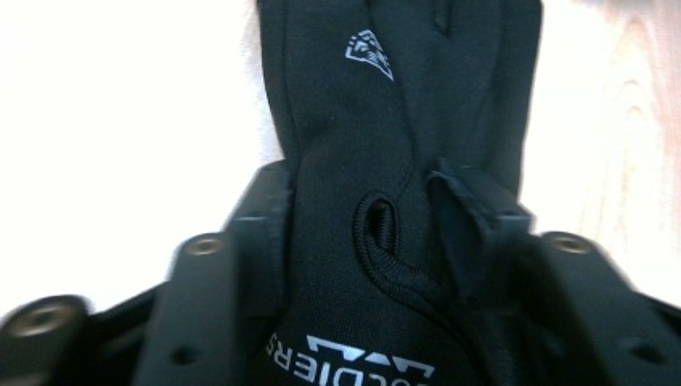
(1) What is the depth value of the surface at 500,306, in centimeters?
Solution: 8.0 centimeters
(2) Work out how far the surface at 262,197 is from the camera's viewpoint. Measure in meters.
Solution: 0.086 meters
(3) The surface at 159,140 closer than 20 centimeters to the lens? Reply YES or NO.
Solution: YES
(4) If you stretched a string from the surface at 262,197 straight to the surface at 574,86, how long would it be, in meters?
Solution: 0.137 meters
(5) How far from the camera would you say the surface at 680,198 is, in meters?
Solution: 0.131 meters
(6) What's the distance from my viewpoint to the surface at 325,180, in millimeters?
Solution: 93 millimeters
